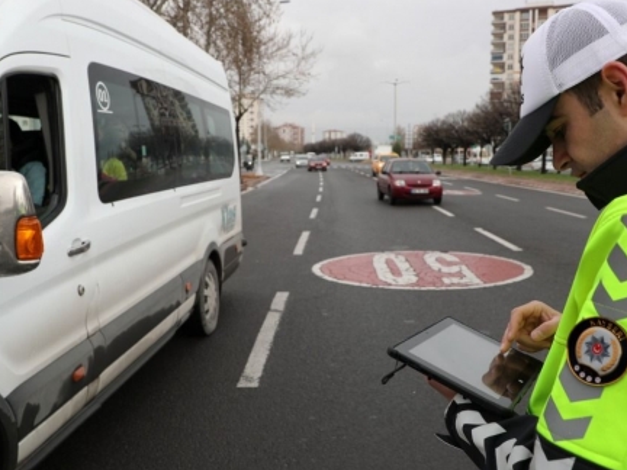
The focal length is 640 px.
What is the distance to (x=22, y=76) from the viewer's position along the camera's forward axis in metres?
2.74

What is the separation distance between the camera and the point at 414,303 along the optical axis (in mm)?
6904

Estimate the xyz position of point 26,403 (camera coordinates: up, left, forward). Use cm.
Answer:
(-69, 116, 262)

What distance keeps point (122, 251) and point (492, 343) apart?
243cm

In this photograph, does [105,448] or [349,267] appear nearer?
[105,448]

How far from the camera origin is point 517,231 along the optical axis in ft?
42.9

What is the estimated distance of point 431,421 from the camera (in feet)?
12.9

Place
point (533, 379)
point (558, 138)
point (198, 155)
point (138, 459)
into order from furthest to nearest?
point (198, 155) → point (138, 459) → point (533, 379) → point (558, 138)

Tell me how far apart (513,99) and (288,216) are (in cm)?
3672

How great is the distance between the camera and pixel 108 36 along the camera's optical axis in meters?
3.65

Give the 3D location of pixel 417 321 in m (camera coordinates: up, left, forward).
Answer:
(-0.84, -1.00, 6.20)

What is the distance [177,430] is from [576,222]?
12.7 meters

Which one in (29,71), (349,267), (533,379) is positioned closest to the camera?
(533,379)

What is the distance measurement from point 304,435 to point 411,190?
53.6ft

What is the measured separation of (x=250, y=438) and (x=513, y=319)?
2.48 m

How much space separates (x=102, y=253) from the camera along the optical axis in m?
3.33

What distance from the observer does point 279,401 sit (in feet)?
13.9

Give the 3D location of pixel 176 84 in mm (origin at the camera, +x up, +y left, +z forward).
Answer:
(1182, 1079, 5078)

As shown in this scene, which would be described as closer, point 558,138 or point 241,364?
point 558,138

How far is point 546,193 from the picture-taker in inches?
1010

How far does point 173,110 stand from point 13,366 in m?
2.85

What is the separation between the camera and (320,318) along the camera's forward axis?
6.38 meters

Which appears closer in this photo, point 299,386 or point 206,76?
point 299,386
